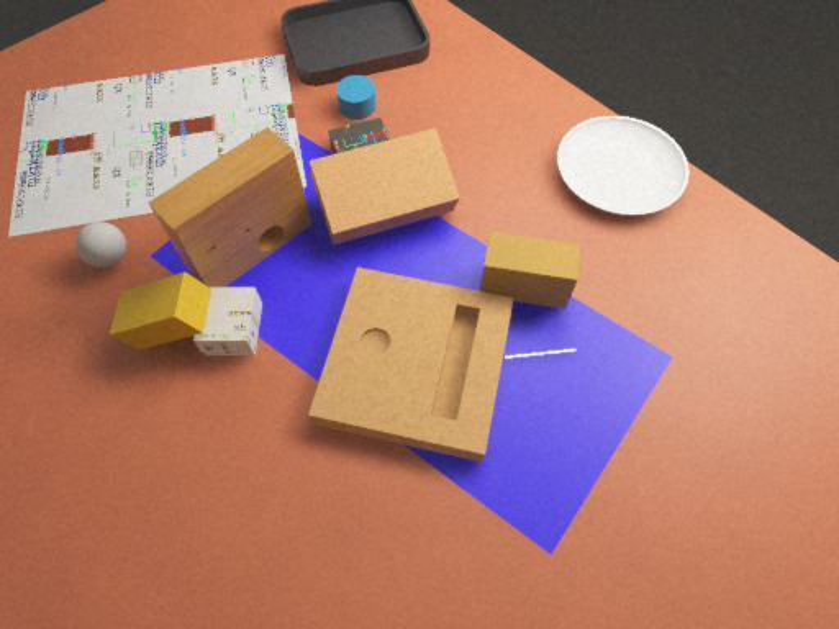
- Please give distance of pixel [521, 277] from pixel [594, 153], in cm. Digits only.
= 21
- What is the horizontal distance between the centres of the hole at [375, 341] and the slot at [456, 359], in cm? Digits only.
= 7
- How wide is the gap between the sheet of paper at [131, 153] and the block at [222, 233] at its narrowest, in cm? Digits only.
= 2
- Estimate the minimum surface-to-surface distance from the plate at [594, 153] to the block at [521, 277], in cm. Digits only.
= 8
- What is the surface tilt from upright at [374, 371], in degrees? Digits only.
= 90
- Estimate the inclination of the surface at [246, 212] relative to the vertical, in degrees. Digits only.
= 0
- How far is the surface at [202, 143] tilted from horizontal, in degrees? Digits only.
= 0
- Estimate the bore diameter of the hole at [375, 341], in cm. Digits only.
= 3
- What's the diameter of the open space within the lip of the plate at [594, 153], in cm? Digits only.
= 13
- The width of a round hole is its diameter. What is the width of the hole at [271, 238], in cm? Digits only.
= 3
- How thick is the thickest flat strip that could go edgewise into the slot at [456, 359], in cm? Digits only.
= 2
